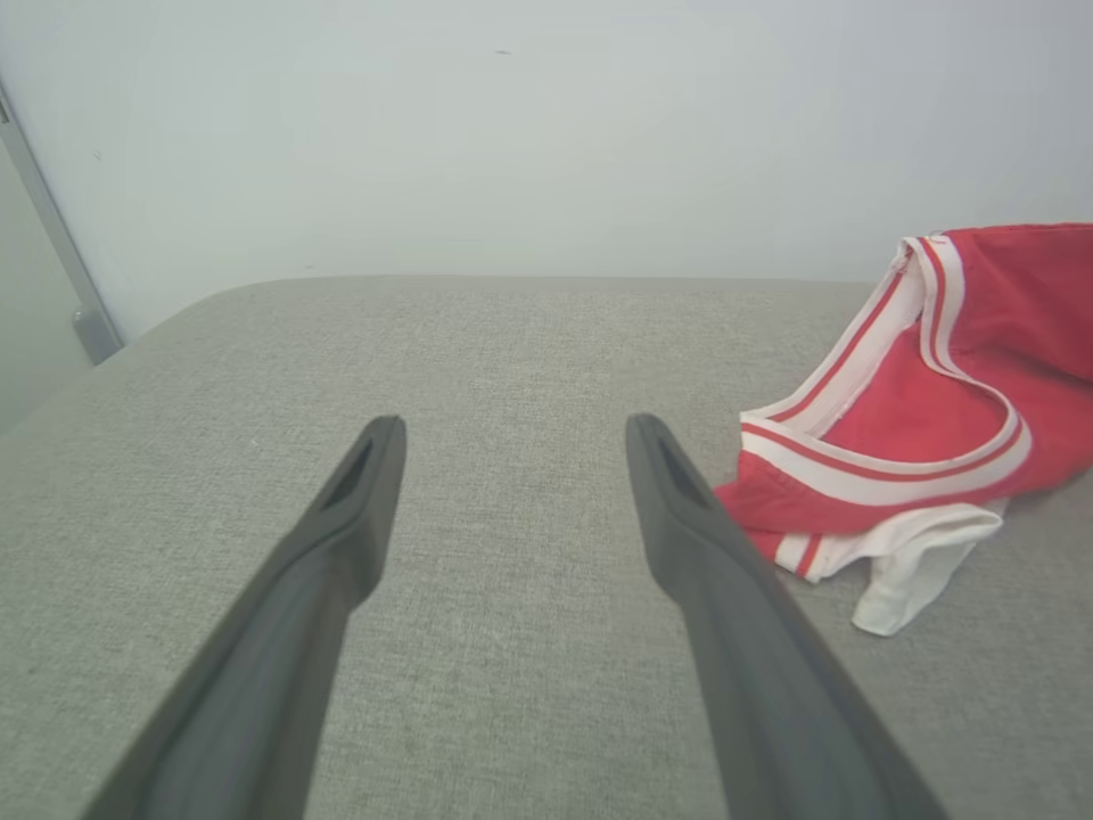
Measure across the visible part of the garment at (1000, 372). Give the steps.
Physical size ≈ 12.0 cm
Edge pixels: (921, 236), (1064, 480)
Apparent size = sqrt((1064 - 921)^2 + (480 - 236)^2) = 283 px
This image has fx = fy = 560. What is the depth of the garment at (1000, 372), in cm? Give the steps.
Depth = focal length * physical size / apparent size = 560 * 12.0 / 283 = 23.7 cm
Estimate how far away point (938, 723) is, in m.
0.170
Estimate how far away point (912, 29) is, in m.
0.500
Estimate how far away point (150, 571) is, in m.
0.234
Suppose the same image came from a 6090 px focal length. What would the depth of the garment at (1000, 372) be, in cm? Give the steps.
Depth = focal length * physical size / apparent size = 6090 * 12.0 / 283 = 258.2 cm
